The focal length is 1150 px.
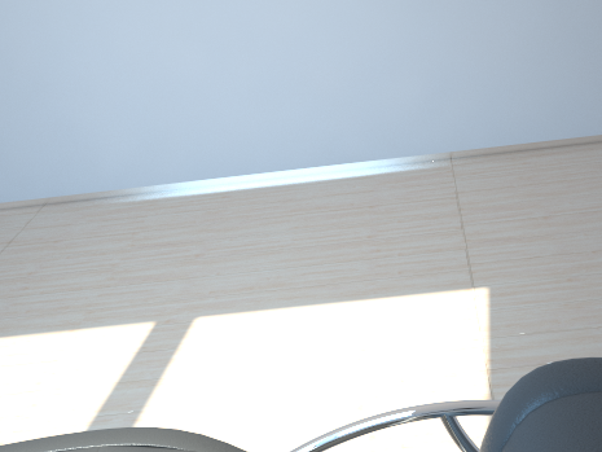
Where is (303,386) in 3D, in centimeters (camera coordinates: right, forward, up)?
(1, 411, -57)

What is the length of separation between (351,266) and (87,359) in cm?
124

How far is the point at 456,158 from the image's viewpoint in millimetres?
6484

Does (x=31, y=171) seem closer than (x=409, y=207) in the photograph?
No

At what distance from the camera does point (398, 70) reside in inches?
250

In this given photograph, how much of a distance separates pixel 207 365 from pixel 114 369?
37 cm

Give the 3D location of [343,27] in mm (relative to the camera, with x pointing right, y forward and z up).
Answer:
(236, 6292, 1096)

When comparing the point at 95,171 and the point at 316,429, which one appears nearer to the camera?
the point at 316,429

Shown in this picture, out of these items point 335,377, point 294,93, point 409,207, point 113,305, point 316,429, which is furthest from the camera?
point 294,93

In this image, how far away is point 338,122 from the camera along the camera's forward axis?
647cm

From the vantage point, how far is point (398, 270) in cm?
502

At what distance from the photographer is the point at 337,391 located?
4.04m

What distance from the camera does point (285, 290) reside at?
4.98m

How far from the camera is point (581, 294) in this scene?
4.50 m

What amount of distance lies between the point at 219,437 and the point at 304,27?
305cm

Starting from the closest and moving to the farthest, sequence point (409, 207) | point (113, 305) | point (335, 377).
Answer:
point (335, 377), point (113, 305), point (409, 207)

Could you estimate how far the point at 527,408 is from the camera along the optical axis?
49.8 inches

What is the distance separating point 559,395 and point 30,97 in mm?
5688

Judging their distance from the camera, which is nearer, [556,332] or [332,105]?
[556,332]

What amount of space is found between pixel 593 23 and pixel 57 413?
3.63 metres

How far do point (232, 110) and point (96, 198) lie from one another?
0.97 m

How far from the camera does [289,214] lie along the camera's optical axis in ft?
19.6

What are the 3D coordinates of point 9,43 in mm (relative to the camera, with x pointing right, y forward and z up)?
(-1642, 6466, 1031)
